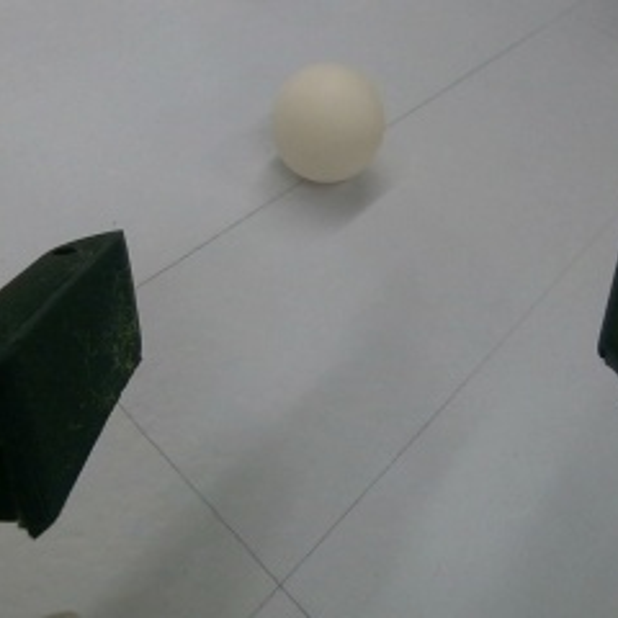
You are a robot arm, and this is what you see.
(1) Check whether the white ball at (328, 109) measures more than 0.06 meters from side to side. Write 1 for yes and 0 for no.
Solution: 0
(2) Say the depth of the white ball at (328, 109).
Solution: Estimated at 179 millimeters.
